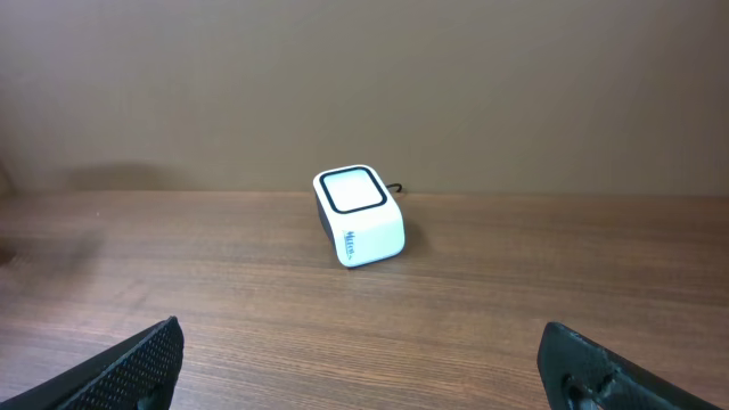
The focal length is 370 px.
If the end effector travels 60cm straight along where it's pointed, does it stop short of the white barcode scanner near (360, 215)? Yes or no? No.
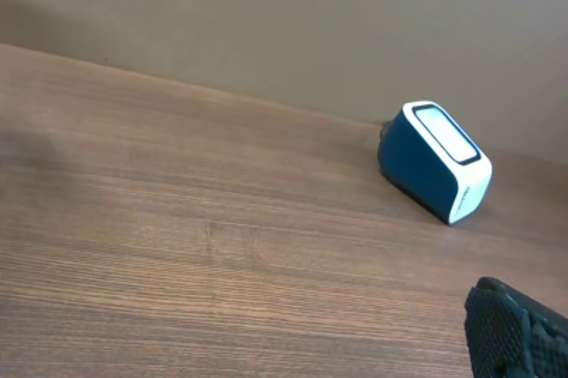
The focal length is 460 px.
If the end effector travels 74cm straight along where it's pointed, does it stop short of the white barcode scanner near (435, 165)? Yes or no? No.
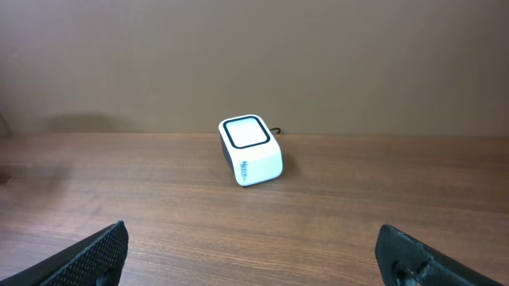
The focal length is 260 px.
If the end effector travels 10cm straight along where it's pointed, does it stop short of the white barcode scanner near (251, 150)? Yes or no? Yes.
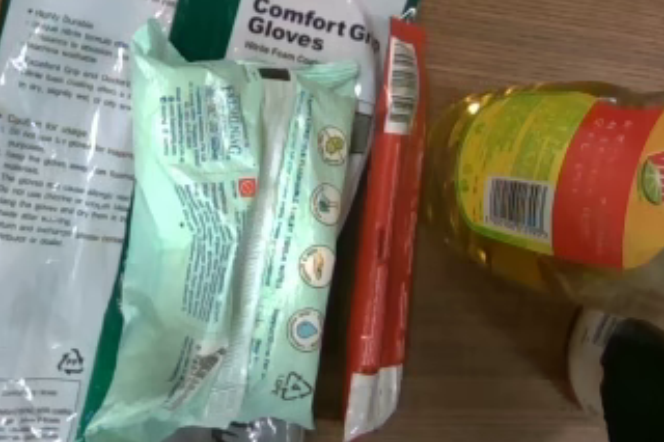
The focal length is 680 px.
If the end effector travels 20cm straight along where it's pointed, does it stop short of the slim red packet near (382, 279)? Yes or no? No.
